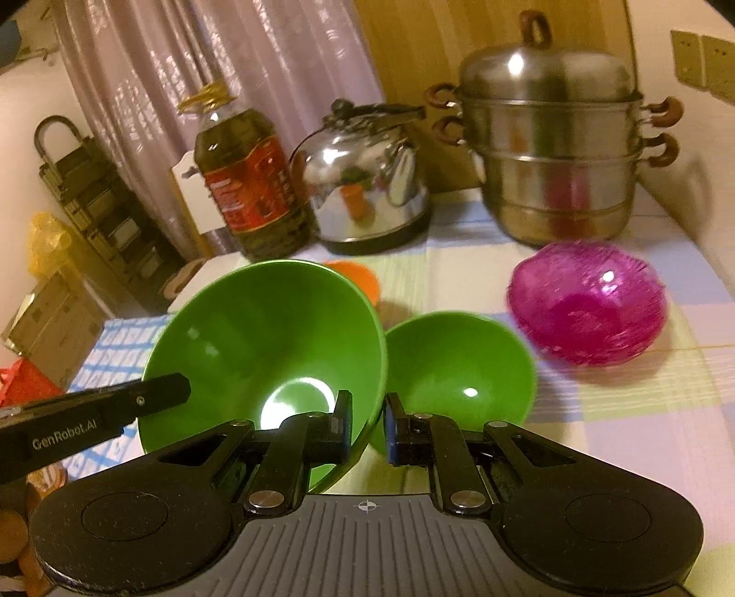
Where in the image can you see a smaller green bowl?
x=459, y=372
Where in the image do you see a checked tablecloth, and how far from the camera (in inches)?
x=619, y=413, 10.1 inches
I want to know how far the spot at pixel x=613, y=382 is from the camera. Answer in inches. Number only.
11.1
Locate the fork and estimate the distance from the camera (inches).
fork not found
